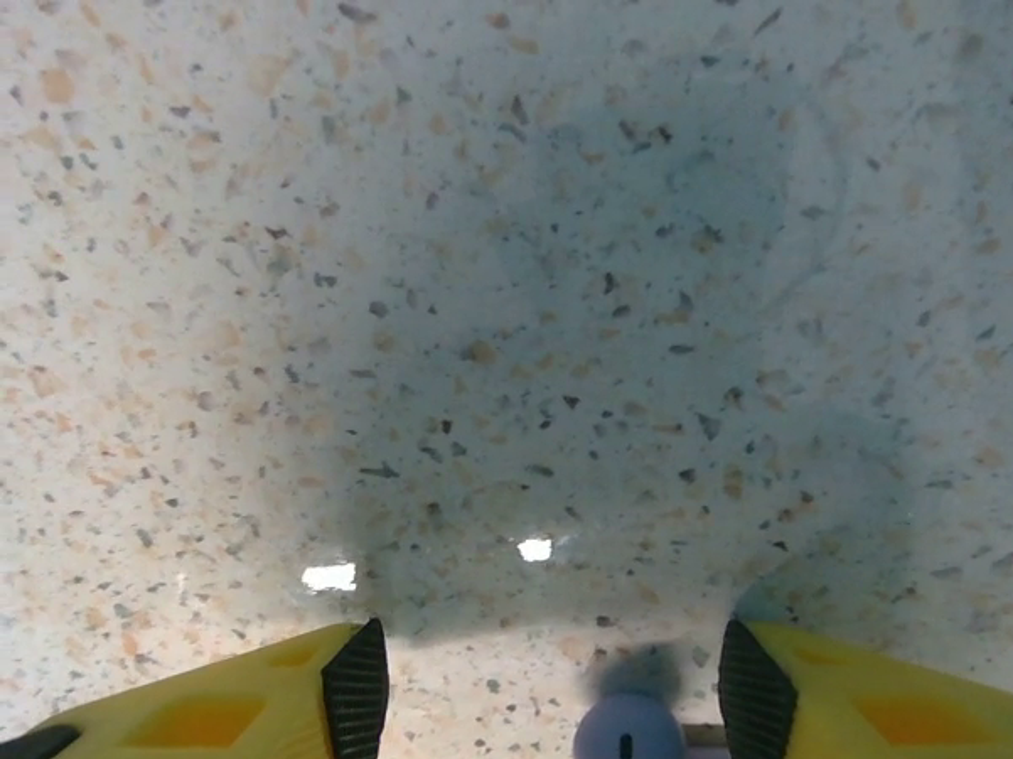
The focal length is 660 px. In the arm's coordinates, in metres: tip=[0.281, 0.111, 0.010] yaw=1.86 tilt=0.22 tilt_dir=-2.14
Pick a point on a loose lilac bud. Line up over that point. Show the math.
Loose lilac bud: at (627, 753)
Spot straight below the gripper: (554, 644)
Error right in the picture ≈ 0.012 m
Error up in the picture ≈ -0.010 m
Picture right, in the arm's axes = (cos(yaw), sin(yaw)) = (cos(1.86), sin(1.86)) = (-0.285, 0.958)
Picture up, in the arm's axes = (-sin(yaw), cos(yaw)) = (-0.958, -0.285)
Move = error right × picture right + error up × picture up = 0.012 × (-0.285, 0.958) + (-0.010) × (-0.958, -0.285) = (0.006, 0.014) m
New position = tip + move = (0.281, 0.111) + (0.006, 0.014) = (0.287, 0.125) m
Distance to move = √(0.006² + 0.014²) = 0.015 m
Lined up to begin with (within 0.02 m)? 0.015 < 0.02, so yes
